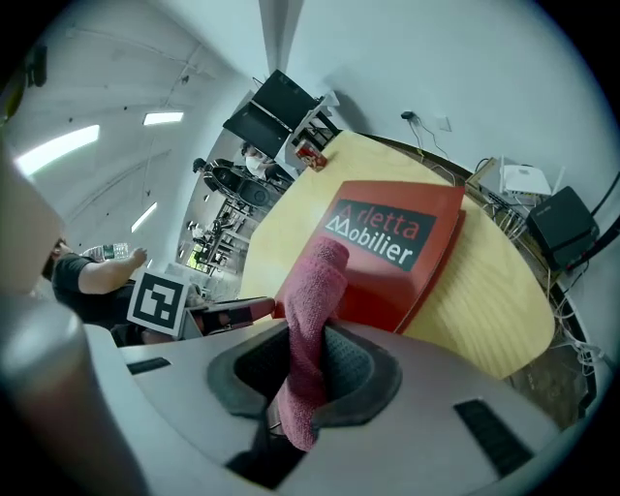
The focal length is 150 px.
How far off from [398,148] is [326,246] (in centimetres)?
157.6

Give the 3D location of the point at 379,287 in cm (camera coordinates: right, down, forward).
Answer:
(6.2, 3.8, 11.7)

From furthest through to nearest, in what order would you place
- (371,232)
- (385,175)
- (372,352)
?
(385,175) → (371,232) → (372,352)

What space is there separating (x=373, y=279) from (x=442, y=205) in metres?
0.089

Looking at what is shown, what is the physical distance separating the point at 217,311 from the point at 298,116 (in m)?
1.532

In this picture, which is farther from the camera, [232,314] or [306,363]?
[232,314]

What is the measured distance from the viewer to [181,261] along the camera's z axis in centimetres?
445.9

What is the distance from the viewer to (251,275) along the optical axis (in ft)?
1.543

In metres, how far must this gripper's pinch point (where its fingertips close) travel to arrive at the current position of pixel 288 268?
0.202

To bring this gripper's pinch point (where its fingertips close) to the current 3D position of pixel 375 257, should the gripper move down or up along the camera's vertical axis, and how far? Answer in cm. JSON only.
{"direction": "up", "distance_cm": 4.0}

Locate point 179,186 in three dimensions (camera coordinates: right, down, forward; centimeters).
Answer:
(-413.7, -185.5, 360.5)

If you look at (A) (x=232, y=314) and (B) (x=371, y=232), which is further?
(A) (x=232, y=314)

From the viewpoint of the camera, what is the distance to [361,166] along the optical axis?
25.9cm

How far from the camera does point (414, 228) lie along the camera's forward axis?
110 mm

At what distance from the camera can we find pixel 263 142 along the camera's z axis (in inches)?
38.43

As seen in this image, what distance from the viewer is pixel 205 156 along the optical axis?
340.7cm

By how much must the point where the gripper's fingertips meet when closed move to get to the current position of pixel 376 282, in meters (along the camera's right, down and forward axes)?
(0.068, -0.019, 0.015)

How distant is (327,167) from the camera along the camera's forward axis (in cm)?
36.7

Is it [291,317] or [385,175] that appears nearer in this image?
[291,317]

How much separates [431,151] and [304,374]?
130.9 cm

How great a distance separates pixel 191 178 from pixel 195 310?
212.62 inches

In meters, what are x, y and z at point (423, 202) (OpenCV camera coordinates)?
(0.105, -0.037, 0.110)

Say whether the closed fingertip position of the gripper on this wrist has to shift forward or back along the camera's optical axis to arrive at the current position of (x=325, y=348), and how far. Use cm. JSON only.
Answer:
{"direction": "back", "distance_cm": 2.1}

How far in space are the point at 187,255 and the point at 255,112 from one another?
18.261ft

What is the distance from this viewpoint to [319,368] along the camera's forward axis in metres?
0.083

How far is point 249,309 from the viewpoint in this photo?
0.188m

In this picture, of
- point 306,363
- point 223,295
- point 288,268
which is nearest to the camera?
point 306,363
